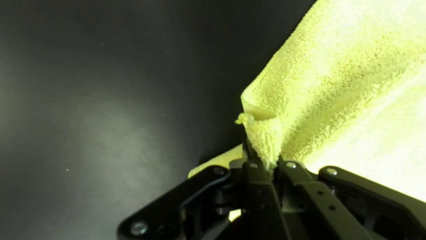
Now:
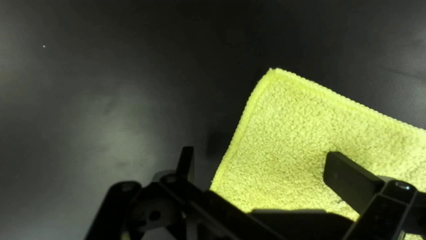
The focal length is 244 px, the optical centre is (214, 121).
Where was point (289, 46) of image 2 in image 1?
out of view
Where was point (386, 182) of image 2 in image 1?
on the gripper
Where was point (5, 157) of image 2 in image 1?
[151, 100]
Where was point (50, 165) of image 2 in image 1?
[202, 93]
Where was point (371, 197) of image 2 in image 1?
on the gripper
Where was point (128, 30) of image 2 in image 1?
out of view
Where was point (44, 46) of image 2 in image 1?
out of view
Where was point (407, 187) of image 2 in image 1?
on the gripper
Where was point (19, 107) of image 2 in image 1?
[163, 42]
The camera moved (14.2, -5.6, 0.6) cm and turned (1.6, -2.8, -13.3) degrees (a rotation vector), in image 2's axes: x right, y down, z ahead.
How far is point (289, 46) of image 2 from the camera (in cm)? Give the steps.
In image 1: out of view, so can't triangulate
Estimated depth ≈ 14.8 cm
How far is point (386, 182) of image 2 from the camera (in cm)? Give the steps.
In image 1: it moves with the camera, so can't triangulate
Estimated depth ≈ 11.4 cm
